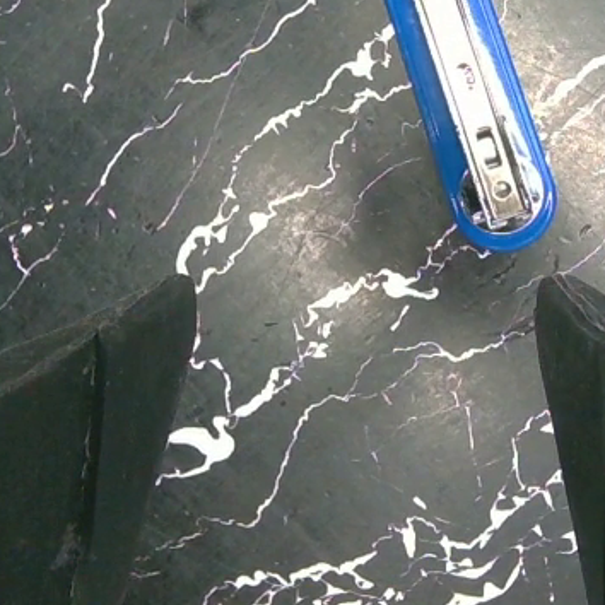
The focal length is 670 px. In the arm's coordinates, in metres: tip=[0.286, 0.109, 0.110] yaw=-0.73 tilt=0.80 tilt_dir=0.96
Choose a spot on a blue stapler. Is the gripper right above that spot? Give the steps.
Blue stapler: pixel (479, 127)
Where the gripper would land: (405, 234)
Error right in the picture ≈ 0.025 m
Error up in the picture ≈ 0.038 m
Picture right, in the arm's axes = (cos(yaw), sin(yaw)) = (cos(-0.73), sin(-0.73)) = (0.745, -0.667)
Picture up, in the arm's axes = (-sin(yaw), cos(yaw)) = (0.667, 0.745)
Move = error right * picture right + error up * picture up = 0.025 * (0.745, -0.667) + 0.038 * (0.667, 0.745) = (0.044, 0.012) m
Target = tip + move = (0.286, 0.109) + (0.044, 0.012) = (0.330, 0.121) m
Distance to move = sqrt(0.044^2 + 0.012^2) = 0.046 m
Lined up (within 0.02 m)? 0.046 >= 0.02, so no
